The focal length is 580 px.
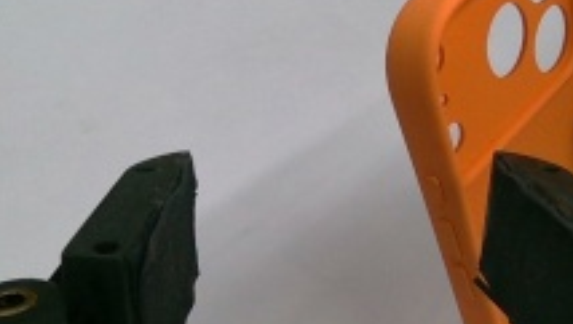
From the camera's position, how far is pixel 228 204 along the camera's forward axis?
0.275m

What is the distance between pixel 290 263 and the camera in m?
0.259

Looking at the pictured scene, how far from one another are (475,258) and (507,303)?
3.5cm

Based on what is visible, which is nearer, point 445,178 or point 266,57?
point 445,178

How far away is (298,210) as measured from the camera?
0.279 meters

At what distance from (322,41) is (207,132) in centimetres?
11.1

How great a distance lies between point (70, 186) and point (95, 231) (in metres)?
0.201

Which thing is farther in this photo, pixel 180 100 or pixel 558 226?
pixel 180 100

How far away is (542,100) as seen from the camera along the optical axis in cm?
14.9

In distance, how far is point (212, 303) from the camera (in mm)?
239

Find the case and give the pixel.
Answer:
[526, 145]

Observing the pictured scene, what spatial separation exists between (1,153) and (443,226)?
222mm

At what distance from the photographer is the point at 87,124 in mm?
292

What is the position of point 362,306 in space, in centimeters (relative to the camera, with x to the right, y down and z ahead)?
(3.4, 6.3, 25.1)

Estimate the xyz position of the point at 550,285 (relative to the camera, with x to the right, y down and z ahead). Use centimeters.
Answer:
(3.8, 1.8, 8.1)

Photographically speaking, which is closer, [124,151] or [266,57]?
[124,151]

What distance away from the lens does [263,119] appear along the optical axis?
0.316 m

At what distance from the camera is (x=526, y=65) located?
0.143 m
